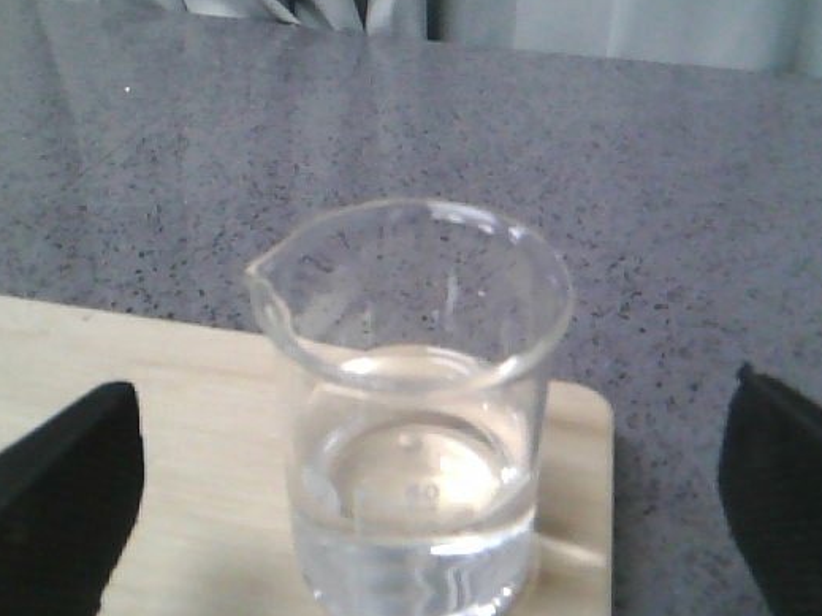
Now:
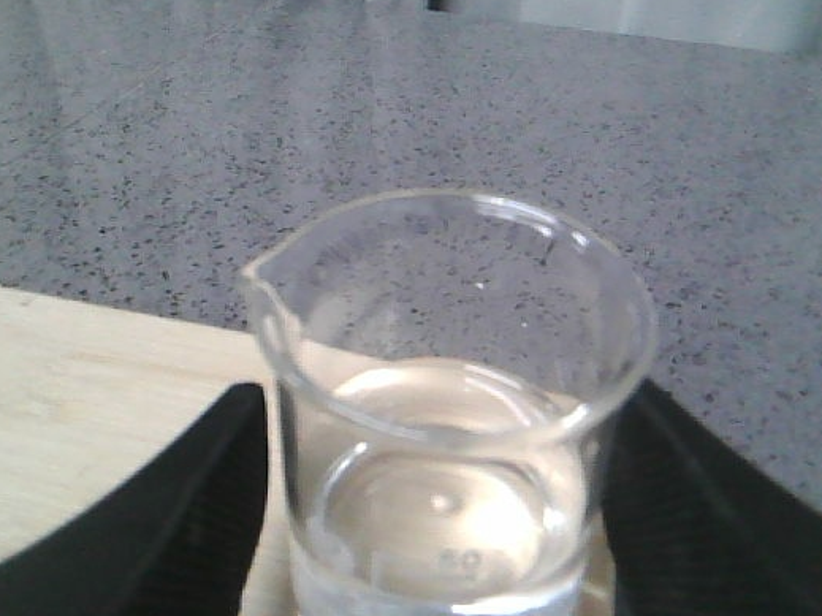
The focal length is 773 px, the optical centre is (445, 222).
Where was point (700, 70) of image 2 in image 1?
[684, 90]
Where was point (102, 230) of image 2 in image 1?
[141, 254]
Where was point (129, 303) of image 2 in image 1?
[172, 317]
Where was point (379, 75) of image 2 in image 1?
[384, 103]
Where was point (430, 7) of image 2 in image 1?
[428, 37]
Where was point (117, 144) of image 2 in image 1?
[148, 175]
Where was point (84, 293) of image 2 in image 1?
[131, 310]
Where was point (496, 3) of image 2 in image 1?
[491, 32]
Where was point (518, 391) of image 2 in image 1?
moved
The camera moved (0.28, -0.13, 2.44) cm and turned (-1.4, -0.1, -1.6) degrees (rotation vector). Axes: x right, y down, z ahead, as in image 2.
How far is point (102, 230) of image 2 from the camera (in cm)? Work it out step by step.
Same point in image 1: (141, 254)
Lens distortion: small
With the camera's turn undone = (141, 254) rotated by (1.4, 0.1, 1.6) degrees = (142, 227)
Disparity in x = 142 - 102 = 40 px
Pixels from centre = 142 - 445 = -303 px
Depth = (focal length * move right - pixels from centre * move ahead) / disparity = (773 * 0.28 - (-303) * 2.44) / 40 = (216.44 - (-739.32)) / 40 = 955.76 / 40 = 23.9 cm
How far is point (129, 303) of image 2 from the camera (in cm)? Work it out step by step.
Same point in image 1: (172, 317)
Lens distortion: small
With the camera's turn undone = (172, 317) rotated by (1.4, 0.1, 1.6) degrees = (172, 290)
Disparity in x = 172 - 129 = 43 px
Pixels from centre = 172 - 445 = -273 px
Depth = (focal length * move right - pixels from centre * move ahead) / disparity = (773 * 0.28 - (-273) * 2.44) / 43 = (216.44 - (-666.12)) / 43 = 882.56 / 43 = 20.5 cm
